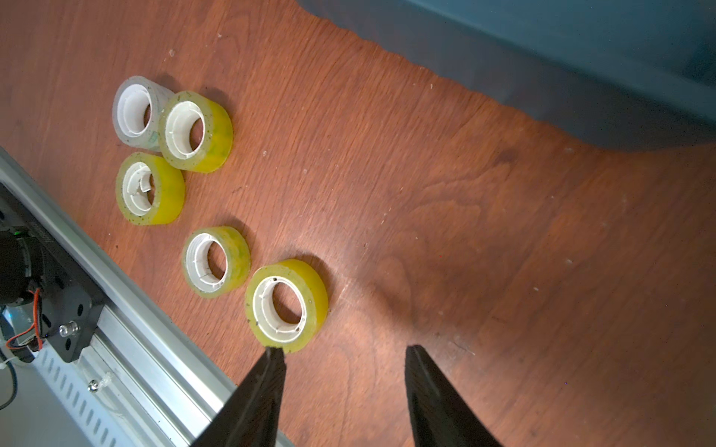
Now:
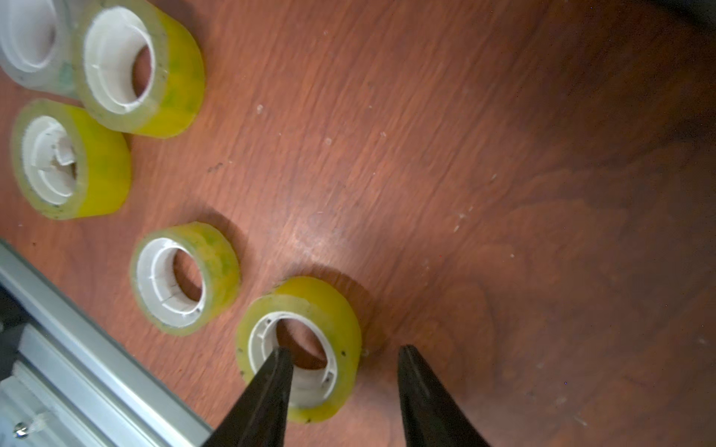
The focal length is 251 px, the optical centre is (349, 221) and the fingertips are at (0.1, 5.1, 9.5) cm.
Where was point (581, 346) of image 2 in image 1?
[464, 297]
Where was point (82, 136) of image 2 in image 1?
[159, 173]
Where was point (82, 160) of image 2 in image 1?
[158, 188]
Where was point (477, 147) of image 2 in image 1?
[391, 171]
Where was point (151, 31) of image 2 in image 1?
[204, 113]
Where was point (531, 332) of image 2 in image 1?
[433, 289]
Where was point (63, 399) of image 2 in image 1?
[123, 362]
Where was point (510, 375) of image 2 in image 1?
[423, 321]
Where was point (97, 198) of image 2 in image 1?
[163, 211]
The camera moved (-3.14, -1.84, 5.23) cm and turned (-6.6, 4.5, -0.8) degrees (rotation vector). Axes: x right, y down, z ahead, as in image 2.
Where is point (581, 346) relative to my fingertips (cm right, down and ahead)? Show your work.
Same point in image 1: (464, 297)
Lens distortion: small
Corrected for the turn = (464, 297) rotated by (6.6, -4.5, 0.8) degrees = (437, 266)
Shift in x = 437 - 581 = -144 px
Pixels from centre = 437 - 349 = 88 px
Depth = (focal length * move right - pixels from centre * move ahead) / shift = (251 * (-3.14) - 88 * 5.23) / (-144) = (-788.14 - 460.24) / (-144) = -1248.38 / (-144) = 8.7 cm
Right of the camera ~ 8.1 cm
Down from the camera ~ 4.0 cm
From the fingertips = (right, down, depth) - fingertips = (8.1, 4.0, 8.7) - (0.1, 5.1, 9.5) = (8.0, -1.1, -0.8) cm
Between the fingers? no
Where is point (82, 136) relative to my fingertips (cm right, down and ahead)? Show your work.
Same point in image 1: (159, 173)
Lens distortion: small
Corrected for the turn = (159, 173) rotated by (6.6, -4.5, 0.8) degrees = (120, 135)
Shift in x = 120 - 82 = 38 px
Pixels from centre = 120 - 349 = -229 px
Depth = (focal length * move right - pixels from centre * move ahead) / shift = (251 * (-3.14) - (-229) * 5.23) / 38 = (-788.14 - (-1197.67)) / 38 = 409.53 / 38 = 10.8 cm
Right of the camera ~ -11.5 cm
Down from the camera ~ -3.4 cm
From the fingertips = (right, down, depth) - fingertips = (-11.5, -3.4, 10.8) - (0.1, 5.1, 9.5) = (-11.6, -8.5, 1.3) cm
Between the fingers? no
